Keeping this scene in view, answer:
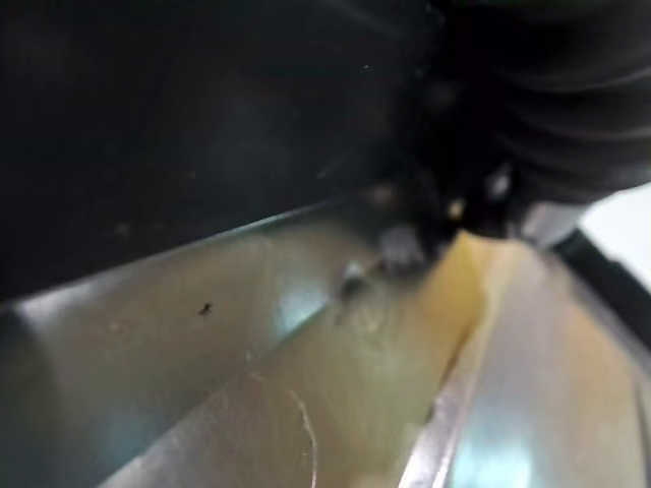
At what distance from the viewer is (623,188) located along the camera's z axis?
0.169ft

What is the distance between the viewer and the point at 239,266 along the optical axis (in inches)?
3.66

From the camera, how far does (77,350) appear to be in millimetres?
82

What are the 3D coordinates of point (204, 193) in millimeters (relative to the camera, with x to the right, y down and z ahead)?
(-26, -13, 63)

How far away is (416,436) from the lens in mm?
72

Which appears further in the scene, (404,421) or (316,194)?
(316,194)

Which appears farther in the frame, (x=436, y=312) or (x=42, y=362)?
(x=436, y=312)

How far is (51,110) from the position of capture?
0.204 ft

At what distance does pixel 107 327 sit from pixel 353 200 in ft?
0.275

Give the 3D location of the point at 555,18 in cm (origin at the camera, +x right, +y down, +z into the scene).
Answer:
(4.2, -4.4, 5.7)

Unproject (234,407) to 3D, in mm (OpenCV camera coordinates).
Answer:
(-27, 42, 85)

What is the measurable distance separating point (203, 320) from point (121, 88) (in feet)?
0.206

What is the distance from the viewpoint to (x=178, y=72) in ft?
0.240

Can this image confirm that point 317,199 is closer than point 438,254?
Yes

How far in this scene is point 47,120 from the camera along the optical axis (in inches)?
2.48

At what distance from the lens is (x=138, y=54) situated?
66mm

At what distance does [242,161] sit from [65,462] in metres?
0.083

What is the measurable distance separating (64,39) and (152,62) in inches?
0.62

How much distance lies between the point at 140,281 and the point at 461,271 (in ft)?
0.414

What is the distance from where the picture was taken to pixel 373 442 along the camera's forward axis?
80 millimetres

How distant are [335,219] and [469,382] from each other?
0.078 meters
